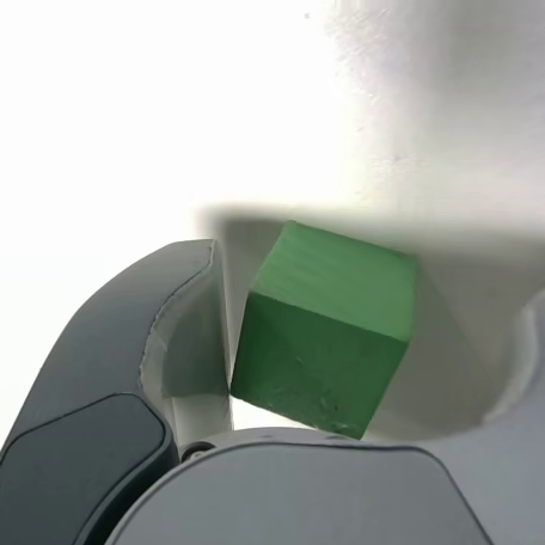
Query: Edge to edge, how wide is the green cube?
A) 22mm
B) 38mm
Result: B)
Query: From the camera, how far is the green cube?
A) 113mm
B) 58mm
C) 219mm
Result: A)
